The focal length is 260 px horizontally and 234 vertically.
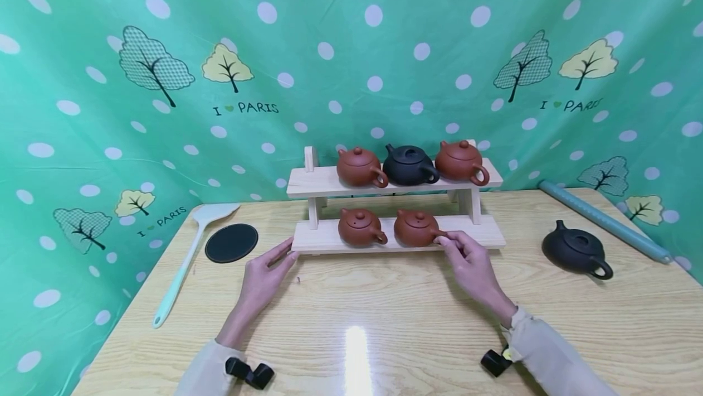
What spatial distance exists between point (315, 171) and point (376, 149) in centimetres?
13.9

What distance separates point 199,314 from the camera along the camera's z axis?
454 mm

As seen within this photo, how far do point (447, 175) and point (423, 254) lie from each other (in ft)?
0.575

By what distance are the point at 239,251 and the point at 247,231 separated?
0.055m

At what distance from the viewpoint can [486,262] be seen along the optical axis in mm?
382

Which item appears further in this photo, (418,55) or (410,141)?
(410,141)

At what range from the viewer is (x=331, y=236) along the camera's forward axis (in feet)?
1.638

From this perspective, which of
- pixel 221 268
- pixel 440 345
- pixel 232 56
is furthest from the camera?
pixel 221 268

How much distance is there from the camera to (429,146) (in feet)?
1.817

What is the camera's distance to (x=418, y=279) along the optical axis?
1.549 feet

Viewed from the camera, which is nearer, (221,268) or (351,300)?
(351,300)

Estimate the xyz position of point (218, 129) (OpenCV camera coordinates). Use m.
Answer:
(-0.252, -0.145, 0.500)

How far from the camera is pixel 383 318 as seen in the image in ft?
1.397

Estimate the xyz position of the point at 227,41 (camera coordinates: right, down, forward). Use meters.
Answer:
(-0.196, -0.274, 0.416)

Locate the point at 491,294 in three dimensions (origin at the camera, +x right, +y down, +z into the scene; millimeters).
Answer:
(200, 152, 365)

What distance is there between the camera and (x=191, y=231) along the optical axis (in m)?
0.602

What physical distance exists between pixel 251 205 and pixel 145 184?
0.744 feet

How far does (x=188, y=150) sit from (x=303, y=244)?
1.062 feet

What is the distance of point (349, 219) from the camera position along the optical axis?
0.459m

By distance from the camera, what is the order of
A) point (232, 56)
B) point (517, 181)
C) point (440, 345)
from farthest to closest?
point (517, 181) → point (232, 56) → point (440, 345)

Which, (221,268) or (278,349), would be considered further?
(221,268)

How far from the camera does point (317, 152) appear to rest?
22.87 inches

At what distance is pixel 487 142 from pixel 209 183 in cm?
63.6
